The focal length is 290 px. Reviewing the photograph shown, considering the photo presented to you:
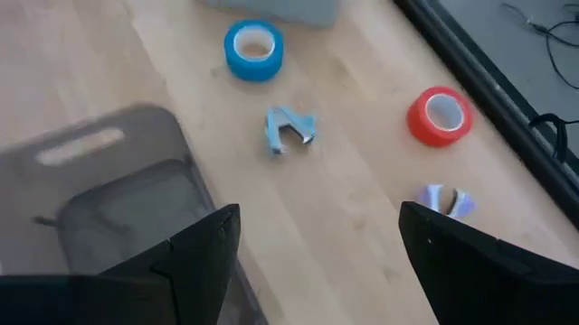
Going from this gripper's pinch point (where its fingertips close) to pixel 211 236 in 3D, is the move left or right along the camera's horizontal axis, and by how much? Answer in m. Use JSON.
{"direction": "left", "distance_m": 0.032}

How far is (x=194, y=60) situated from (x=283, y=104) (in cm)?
10.9

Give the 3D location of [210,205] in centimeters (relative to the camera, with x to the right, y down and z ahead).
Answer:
(-7.4, 3.7, 26.9)

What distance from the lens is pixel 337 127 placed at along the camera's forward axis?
1.017 feet

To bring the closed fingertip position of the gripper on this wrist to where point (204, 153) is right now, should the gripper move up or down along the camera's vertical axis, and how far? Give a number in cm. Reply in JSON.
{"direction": "up", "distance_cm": 3.0}

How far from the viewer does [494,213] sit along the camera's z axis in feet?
0.972

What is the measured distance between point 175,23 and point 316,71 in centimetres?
17.0

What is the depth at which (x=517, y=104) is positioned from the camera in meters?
1.431

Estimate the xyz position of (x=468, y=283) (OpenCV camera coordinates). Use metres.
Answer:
(0.043, 0.029, 0.071)

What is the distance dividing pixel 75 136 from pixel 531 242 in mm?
413

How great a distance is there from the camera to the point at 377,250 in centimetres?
27.2

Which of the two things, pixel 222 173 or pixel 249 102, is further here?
pixel 249 102

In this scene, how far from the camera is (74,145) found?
209 millimetres

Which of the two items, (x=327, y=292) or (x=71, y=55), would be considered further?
(x=71, y=55)

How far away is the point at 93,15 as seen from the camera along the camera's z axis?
0.323m

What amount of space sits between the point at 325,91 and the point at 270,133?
0.092 meters

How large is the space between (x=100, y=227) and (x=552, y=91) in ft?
6.558

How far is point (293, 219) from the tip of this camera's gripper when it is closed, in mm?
168

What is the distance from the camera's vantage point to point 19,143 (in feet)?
0.882

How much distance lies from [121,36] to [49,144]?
0.585 ft

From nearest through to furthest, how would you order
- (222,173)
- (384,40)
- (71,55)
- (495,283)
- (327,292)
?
1. (495,283)
2. (327,292)
3. (222,173)
4. (71,55)
5. (384,40)

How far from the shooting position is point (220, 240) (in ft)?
0.273

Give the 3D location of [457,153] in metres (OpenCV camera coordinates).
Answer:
(0.180, -0.013, 0.315)

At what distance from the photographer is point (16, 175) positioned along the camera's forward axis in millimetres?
199

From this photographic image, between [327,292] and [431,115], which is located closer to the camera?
[327,292]

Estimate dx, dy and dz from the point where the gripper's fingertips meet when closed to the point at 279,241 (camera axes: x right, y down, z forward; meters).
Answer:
(-0.021, 0.051, 0.157)

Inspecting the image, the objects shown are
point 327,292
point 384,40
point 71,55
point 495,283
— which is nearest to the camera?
point 495,283
